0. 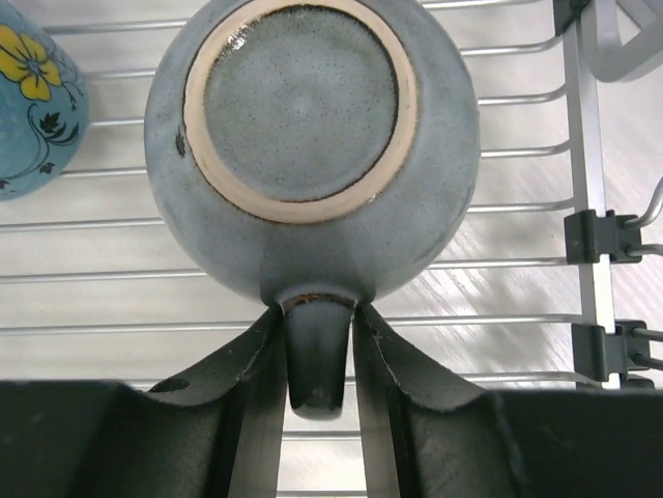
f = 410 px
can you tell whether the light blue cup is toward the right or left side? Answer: left
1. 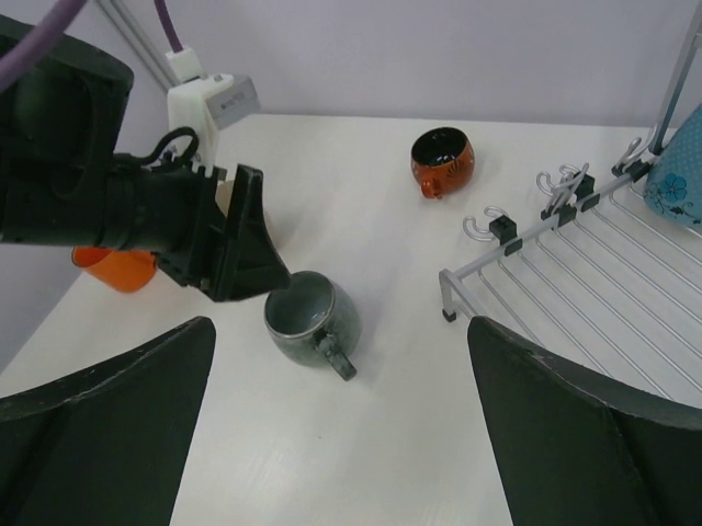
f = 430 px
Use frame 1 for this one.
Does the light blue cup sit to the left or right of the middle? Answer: right
